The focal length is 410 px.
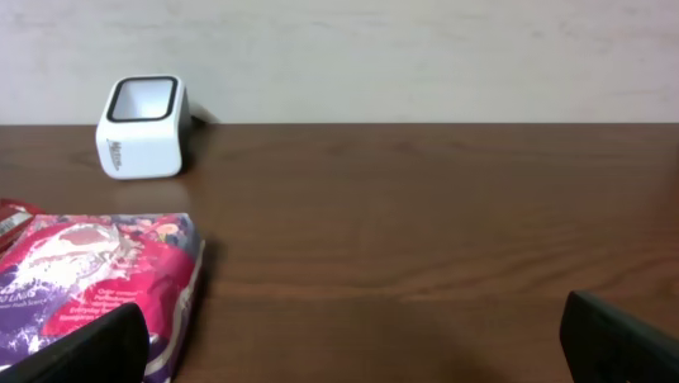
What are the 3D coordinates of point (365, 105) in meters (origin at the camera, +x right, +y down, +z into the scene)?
(0.038, -0.125, 0.600)

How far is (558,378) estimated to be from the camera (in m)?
0.261

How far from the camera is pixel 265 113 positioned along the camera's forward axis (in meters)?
0.605

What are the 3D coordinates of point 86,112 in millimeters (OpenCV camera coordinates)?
(-370, -116, 602)

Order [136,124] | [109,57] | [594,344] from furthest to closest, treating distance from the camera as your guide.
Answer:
[109,57] → [136,124] → [594,344]

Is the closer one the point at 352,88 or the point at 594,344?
the point at 594,344

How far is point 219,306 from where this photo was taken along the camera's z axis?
316 mm

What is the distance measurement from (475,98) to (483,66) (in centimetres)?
4.6

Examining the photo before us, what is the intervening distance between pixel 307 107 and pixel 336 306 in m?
0.357

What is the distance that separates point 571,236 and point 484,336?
0.162m

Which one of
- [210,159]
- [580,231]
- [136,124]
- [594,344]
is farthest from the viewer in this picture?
[210,159]

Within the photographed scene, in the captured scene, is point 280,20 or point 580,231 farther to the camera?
point 280,20

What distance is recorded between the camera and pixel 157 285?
0.859 feet

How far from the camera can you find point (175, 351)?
0.261m

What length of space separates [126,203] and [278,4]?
0.308 metres

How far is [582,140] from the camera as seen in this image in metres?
0.564

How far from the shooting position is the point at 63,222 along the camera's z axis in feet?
0.996

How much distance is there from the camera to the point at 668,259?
0.356 m

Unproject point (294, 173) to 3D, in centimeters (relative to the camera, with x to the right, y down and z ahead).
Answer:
(-5.3, -2.2, 48.7)

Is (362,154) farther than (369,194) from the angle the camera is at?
Yes

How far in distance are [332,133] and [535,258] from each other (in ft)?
1.053

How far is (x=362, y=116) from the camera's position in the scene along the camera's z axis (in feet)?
1.994

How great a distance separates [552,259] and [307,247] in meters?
0.217
